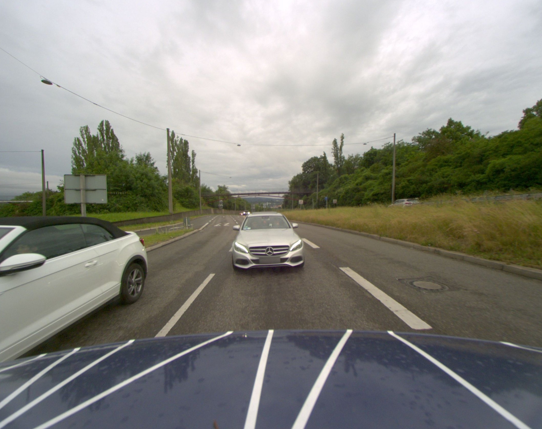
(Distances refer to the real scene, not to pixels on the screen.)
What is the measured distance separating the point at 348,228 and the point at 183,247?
32.8ft

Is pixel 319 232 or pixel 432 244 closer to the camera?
pixel 432 244

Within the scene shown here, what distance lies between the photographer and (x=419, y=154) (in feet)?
153

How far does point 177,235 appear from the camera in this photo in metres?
14.4

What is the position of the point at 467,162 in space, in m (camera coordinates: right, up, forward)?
(24.05, 6.39, 28.36)

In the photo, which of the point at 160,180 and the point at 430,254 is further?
the point at 160,180

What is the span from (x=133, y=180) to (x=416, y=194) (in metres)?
38.3

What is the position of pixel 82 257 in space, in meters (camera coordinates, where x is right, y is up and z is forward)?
(-2.90, -0.67, 3.58)

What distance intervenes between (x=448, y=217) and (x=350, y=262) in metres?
4.55

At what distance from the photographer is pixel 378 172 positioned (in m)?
51.2

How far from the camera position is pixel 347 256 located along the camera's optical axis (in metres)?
7.86

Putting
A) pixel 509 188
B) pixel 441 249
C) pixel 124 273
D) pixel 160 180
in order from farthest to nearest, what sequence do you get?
pixel 160 180, pixel 509 188, pixel 441 249, pixel 124 273

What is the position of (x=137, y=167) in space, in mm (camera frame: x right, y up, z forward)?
(-19051, 6600, 33173)

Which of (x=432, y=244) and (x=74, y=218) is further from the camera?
(x=74, y=218)

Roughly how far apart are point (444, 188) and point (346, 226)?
21.3 meters

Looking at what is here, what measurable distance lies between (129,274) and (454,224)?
9.55m

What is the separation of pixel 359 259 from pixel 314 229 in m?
10.1

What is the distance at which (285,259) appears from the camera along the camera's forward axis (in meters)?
5.33

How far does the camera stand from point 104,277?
3276 millimetres

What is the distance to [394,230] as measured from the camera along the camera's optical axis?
414 inches

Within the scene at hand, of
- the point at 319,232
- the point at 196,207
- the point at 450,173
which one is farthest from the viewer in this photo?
the point at 196,207

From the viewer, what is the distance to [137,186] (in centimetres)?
3061

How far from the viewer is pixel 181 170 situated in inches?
2924
